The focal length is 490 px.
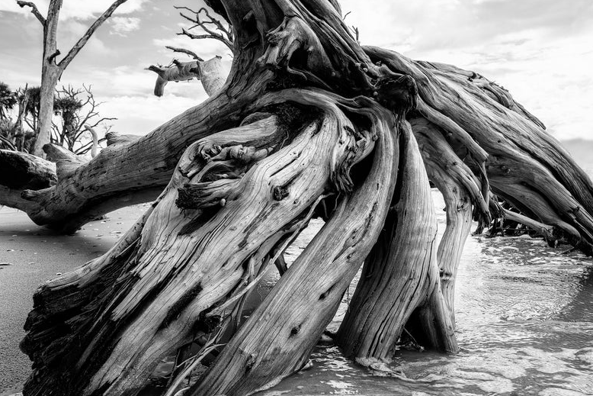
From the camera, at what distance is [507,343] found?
272 centimetres

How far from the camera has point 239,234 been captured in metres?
2.27

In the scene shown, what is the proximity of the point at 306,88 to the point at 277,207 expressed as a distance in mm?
1327

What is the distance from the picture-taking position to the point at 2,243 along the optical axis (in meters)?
5.33

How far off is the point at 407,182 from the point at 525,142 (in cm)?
197

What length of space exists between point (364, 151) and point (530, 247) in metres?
3.93

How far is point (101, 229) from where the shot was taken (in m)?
6.91

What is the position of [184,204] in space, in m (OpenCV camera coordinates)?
(-0.50, 0.03, 2.25)

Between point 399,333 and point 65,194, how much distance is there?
4.09 metres

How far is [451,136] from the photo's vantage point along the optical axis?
3978mm

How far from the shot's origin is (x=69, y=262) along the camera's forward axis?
4.59 m

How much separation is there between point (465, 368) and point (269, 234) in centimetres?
118

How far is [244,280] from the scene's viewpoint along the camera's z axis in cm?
223

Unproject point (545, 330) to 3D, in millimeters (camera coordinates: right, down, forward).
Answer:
(1557, 829, 2949)

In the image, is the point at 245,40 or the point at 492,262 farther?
the point at 492,262

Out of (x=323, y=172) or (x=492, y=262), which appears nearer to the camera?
(x=323, y=172)

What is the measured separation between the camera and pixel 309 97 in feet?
11.1

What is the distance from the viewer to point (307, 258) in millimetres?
2493

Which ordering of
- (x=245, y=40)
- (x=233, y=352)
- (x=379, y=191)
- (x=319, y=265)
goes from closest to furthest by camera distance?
(x=233, y=352) < (x=319, y=265) < (x=379, y=191) < (x=245, y=40)

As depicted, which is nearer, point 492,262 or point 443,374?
point 443,374

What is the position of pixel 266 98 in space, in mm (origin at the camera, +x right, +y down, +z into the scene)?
(-213, -720, 3606)

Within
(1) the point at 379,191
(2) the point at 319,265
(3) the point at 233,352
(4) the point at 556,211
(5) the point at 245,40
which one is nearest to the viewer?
(3) the point at 233,352

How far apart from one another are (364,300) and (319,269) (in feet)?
1.33
